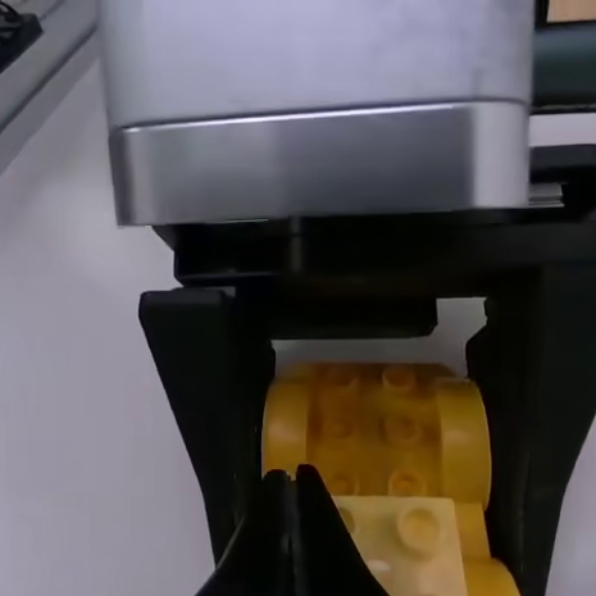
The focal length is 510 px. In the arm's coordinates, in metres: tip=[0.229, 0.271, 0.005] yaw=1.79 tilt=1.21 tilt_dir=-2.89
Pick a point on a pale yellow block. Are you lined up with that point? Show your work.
Pale yellow block: pixel (410, 545)
Going straight down, the gripper lands at: (312, 571)
Error right in the image ≈ 0.021 m
Error up in the image ≈ -0.007 m (measured in the arm's xy plane; from this camera angle, the point appears above the landing spot)
Image right, in the arm's axes = (cos(yaw), sin(yaw)) = (cos(1.79), sin(1.79)) = (-0.217, 0.976)
Image up, in the arm's axes = (-sin(yaw), cos(yaw)) = (-0.976, -0.217)
Move = error right × image right + error up × image up = 0.021 × (-0.217, 0.976) + (-0.007) × (-0.976, -0.217) = (0.002, 0.022) m
Target = tip + move = (0.229, 0.271) + (0.002, 0.022) = (0.231, 0.293) m
Length of the move = √(0.002² + 0.022²) = 0.022 m
Lined up (within 0.02 m)? 0.022 ≥ 0.02, so no
